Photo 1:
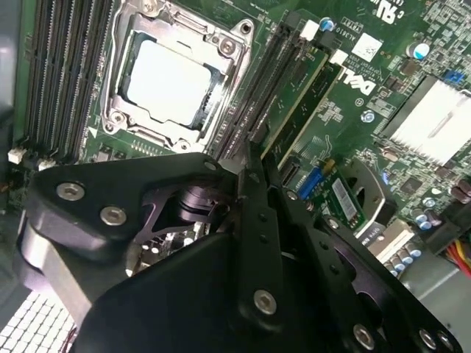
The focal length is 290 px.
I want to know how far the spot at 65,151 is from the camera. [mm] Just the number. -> 206
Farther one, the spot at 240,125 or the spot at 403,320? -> spot at 240,125
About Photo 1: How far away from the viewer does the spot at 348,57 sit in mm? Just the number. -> 168
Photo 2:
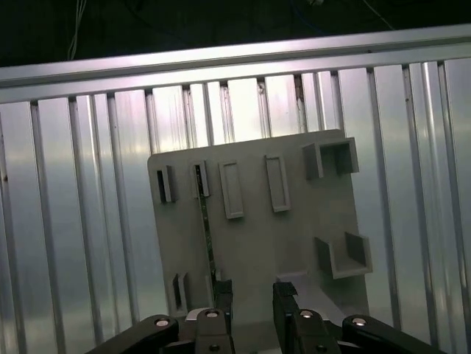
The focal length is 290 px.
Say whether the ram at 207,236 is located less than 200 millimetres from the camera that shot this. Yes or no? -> no
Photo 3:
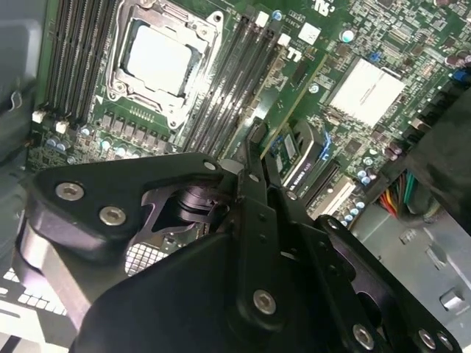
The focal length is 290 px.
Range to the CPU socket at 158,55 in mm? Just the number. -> 225
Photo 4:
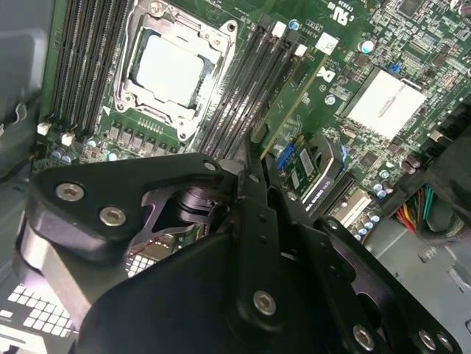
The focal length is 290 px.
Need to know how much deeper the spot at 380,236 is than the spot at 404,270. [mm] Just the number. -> 39
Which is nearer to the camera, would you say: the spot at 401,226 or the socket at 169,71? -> socket at 169,71
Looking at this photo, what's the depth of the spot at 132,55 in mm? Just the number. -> 215
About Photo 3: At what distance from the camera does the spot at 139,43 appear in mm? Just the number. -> 221
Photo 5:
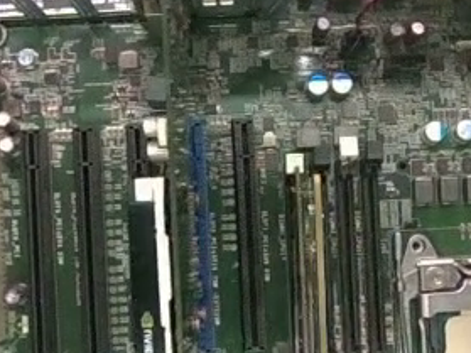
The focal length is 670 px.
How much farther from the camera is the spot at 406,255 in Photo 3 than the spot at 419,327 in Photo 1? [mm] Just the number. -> 150
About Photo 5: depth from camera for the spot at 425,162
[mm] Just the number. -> 265
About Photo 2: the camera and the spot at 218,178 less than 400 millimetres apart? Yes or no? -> yes
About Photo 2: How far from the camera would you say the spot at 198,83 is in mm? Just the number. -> 310
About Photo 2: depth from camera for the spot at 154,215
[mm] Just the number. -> 304
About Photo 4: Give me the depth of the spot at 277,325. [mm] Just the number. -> 62
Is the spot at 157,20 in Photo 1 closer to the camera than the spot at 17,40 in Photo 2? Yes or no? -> yes
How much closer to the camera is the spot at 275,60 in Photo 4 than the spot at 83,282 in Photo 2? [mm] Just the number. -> 87
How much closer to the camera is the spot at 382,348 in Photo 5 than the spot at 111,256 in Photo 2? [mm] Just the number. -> 45
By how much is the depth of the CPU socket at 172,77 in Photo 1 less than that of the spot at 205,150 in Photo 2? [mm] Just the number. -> 127
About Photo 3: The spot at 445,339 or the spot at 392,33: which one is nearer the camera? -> spot at 445,339
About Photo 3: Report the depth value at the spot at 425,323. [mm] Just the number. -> 88
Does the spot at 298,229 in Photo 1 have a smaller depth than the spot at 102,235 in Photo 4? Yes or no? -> no
